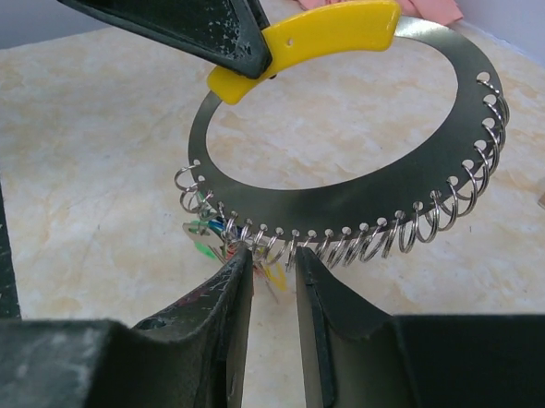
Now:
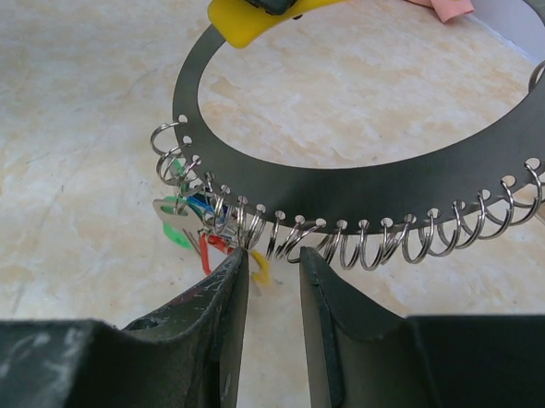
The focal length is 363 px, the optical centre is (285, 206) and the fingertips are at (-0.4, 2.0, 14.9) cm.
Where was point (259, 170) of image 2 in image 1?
[259, 196]
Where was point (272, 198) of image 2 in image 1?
[271, 218]
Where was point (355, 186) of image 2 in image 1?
[336, 196]
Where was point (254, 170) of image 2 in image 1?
[255, 196]
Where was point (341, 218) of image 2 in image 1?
[328, 227]
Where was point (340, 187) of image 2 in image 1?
[325, 202]
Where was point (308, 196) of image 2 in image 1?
[300, 212]
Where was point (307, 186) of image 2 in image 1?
[298, 205]
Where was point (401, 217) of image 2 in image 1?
[374, 221]
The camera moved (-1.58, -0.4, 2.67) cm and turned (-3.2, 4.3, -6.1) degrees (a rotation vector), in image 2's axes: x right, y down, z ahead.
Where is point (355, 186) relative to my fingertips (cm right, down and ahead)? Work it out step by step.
Match in image 1: (336, 196)
Lens distortion: small
Without the rotation = (336, 196) rotated by (3.2, -4.3, 6.1) degrees = (310, 180)
Parallax in x = 310 - 355 = -45 px
Pixels from centre = 310 - 285 = 25 px
Depth = (focal length * move right - pixels from centre * move ahead) / parallax = (363 * (-1.58) - 25 * 2.67) / (-45) = (-573.54 - 66.75) / (-45) = -640.29 / (-45) = 14.2 cm
Right of the camera = (x - centre x) * depth / focal length = (355 - 285) * 14.2 / 363 = 2.7 cm
Down from the camera = (y - centre y) * depth / focal length = (186 - 206) * 14.2 / 363 = -0.8 cm
Offset = (right, down, depth) - fingertips = (2.7, -0.8, 14.2) - (-0.4, 2.0, 14.9) = (3.1, -2.8, -0.7) cm
Between the fingers? no
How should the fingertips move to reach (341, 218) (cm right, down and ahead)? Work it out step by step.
Match in image 1: (328, 227)
Lens distortion: small
Without the rotation = (328, 227) rotated by (3.2, -4.3, 6.1) degrees = (299, 210)
Parallax in x = 299 - 341 = -42 px
Pixels from centre = 299 - 285 = 14 px
Depth = (focal length * move right - pixels from centre * move ahead) / parallax = (363 * (-1.58) - 14 * 2.67) / (-42) = (-573.54 - 37.38) / (-42) = -610.92 / (-42) = 14.5 cm
Right of the camera = (x - centre x) * depth / focal length = (341 - 285) * 14.5 / 363 = 2.2 cm
Down from the camera = (y - centre y) * depth / focal length = (218 - 206) * 14.5 / 363 = 0.5 cm
Offset = (right, down, depth) - fingertips = (2.2, 0.5, 14.5) - (-0.4, 2.0, 14.9) = (2.6, -1.5, -0.4) cm
Between the fingers? maybe
